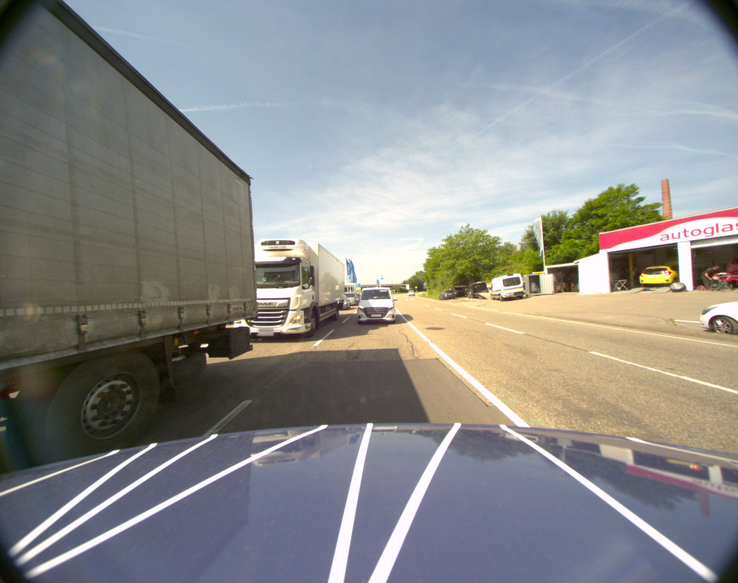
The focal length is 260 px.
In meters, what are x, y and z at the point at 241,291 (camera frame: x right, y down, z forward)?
(-2.42, -0.06, 4.87)

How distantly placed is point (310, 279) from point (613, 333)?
446 inches

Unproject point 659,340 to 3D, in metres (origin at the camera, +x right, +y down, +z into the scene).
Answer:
(9.14, 1.46, 8.21)

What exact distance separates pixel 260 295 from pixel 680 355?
11410 millimetres

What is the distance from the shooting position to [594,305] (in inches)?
687

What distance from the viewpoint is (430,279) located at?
232ft

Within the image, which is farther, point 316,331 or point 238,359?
point 316,331

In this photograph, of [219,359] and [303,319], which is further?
[303,319]

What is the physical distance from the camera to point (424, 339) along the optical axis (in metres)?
9.40

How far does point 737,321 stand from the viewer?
23.0 ft

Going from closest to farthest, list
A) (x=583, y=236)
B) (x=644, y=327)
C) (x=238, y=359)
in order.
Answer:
(x=238, y=359)
(x=644, y=327)
(x=583, y=236)

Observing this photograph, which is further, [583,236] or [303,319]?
[583,236]

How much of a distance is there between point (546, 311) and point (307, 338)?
16.2m

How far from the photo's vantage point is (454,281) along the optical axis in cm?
4813

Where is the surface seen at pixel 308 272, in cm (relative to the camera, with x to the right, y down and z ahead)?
(-227, -81, 950)

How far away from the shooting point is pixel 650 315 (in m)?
12.5

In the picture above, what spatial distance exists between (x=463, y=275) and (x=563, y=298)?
24.5 m

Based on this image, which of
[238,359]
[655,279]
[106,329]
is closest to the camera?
[106,329]

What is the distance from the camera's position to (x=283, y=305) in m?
8.25

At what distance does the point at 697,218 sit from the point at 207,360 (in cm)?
2686

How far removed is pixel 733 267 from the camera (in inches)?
799

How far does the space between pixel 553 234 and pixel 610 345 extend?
30561 millimetres

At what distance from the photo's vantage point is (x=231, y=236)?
15.3 feet
